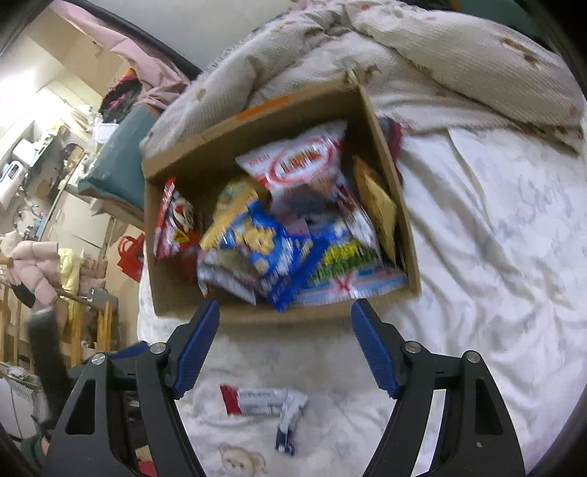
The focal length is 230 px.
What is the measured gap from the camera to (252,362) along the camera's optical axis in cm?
25.3

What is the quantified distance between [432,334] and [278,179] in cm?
21.4

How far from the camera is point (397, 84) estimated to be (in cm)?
29.0

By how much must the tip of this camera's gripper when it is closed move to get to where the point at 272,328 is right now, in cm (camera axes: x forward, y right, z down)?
(13.2, -1.6, 6.6)

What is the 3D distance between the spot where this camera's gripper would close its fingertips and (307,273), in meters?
0.069

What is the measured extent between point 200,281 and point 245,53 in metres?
0.435

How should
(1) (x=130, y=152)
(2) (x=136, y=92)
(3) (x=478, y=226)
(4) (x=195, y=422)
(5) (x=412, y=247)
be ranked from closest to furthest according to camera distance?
(5) (x=412, y=247), (3) (x=478, y=226), (4) (x=195, y=422), (1) (x=130, y=152), (2) (x=136, y=92)

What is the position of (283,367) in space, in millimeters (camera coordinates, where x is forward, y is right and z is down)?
(235, -1, 143)

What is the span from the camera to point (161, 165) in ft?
0.796

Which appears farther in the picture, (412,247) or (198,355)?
(412,247)

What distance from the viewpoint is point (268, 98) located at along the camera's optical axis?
1.355 ft

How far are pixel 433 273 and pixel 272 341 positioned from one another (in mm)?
199

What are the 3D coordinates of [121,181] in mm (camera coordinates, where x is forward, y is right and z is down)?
(490, -451, -174)

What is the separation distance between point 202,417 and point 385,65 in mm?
652

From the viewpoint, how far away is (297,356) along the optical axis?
23.3 cm

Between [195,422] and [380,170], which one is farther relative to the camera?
[195,422]

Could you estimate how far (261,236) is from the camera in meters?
0.194

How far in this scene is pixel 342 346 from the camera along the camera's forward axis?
0.217 meters

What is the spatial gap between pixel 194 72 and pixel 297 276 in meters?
1.271

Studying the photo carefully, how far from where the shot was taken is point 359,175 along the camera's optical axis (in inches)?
7.84

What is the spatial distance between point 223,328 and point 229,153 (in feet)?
0.747

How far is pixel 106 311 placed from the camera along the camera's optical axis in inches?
44.28

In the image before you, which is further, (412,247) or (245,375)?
(245,375)

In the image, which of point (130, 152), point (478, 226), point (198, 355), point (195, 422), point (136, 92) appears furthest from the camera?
point (136, 92)

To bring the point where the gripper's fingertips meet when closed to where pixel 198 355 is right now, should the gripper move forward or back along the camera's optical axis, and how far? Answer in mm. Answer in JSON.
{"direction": "back", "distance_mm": 52}

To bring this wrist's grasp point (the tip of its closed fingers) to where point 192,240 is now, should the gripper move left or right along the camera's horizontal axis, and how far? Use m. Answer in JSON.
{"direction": "left", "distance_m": 0.111}

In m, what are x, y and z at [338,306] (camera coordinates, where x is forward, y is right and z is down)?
(0.172, 0.042, 0.049)
